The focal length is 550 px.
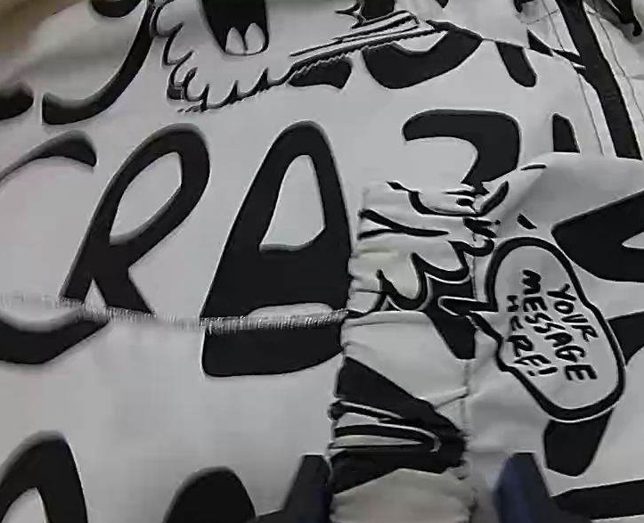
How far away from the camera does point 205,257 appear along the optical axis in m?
0.16

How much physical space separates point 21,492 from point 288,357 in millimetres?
80

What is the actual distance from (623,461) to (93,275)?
6.23 inches

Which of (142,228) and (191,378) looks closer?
(191,378)

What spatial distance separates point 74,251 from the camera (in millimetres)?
168

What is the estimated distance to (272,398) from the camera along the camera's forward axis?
132mm

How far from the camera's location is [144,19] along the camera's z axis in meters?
0.22

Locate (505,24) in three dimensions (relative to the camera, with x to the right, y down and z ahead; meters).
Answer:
(0.080, -0.113, 0.227)

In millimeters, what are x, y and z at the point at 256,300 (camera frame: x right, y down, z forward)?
(-18, 11, 152)

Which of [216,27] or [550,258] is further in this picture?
[216,27]

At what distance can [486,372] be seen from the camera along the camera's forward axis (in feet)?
0.40

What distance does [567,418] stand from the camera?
0.12 meters

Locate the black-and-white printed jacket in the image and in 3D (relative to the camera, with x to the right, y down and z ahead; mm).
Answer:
(75, 284), at (-77, 5, 159)

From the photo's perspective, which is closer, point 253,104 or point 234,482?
point 234,482

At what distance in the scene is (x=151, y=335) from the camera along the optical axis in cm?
14.7

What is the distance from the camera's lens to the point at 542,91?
19.9 centimetres

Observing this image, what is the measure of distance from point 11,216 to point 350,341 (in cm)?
13.7

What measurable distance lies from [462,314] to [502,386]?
0.82 inches
